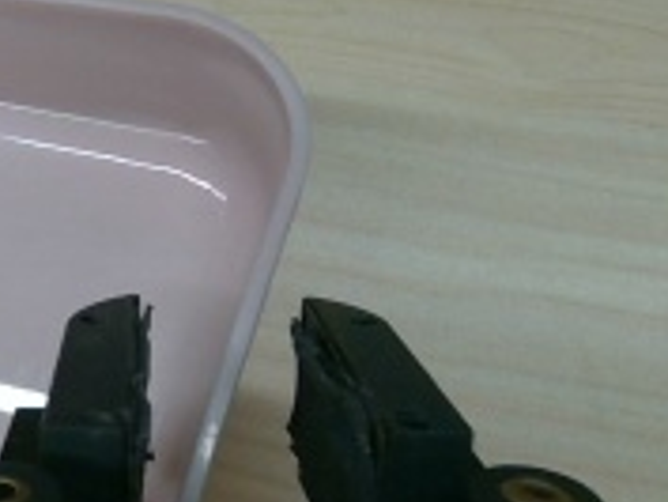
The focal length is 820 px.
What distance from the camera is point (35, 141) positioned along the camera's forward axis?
6.88 inches

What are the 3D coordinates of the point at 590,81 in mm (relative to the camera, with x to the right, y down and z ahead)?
(63, -43, 234)

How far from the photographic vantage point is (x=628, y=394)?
0.672 ft

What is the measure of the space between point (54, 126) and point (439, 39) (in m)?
0.112

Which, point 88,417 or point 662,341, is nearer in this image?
point 88,417

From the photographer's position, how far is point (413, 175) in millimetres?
224

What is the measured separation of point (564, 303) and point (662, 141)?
5.0 cm

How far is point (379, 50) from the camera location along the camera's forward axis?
9.35 inches

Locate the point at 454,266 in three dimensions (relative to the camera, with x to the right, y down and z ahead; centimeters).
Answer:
(2.8, 0.4, 21.5)

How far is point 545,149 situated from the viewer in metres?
0.227

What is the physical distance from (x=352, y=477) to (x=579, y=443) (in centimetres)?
13.2

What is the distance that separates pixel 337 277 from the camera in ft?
0.703

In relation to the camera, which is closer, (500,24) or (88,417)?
(88,417)

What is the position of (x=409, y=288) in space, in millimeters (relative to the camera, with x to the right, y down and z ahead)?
(17, 10, 213)

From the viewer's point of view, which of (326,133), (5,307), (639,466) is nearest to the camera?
(5,307)

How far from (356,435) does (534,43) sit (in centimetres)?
18.1

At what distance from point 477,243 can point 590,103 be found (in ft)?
0.157

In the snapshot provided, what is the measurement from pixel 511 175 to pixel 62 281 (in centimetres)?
11.8

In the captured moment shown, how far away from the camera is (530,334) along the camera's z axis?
210mm

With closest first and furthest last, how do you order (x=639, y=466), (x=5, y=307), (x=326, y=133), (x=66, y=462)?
1. (x=66, y=462)
2. (x=5, y=307)
3. (x=639, y=466)
4. (x=326, y=133)

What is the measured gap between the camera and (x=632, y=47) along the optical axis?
0.237 meters

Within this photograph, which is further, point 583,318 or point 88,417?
point 583,318

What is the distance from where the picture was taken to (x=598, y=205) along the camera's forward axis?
0.222 metres
